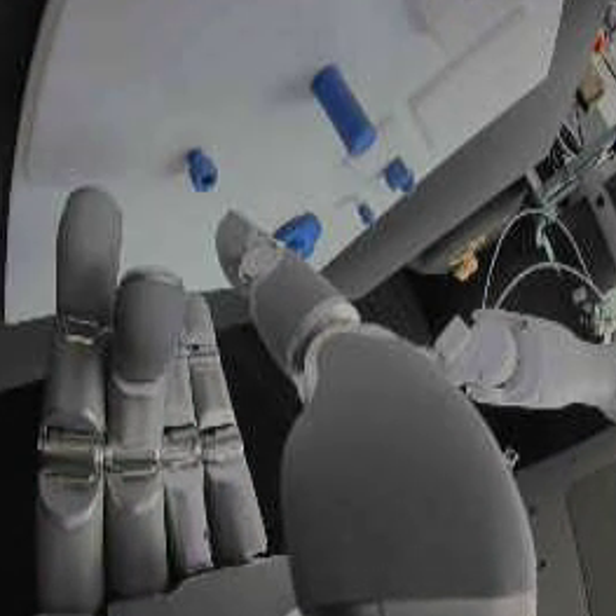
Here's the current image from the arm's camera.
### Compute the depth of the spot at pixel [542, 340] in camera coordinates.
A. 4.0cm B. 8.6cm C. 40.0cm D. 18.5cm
C

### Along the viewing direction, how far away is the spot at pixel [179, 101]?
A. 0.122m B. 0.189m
A

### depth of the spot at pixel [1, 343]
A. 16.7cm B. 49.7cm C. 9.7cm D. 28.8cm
A

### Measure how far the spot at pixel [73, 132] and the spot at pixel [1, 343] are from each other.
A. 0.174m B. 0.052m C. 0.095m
A

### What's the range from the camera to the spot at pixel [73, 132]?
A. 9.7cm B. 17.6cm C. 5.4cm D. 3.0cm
A

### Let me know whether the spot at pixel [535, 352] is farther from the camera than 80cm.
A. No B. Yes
A

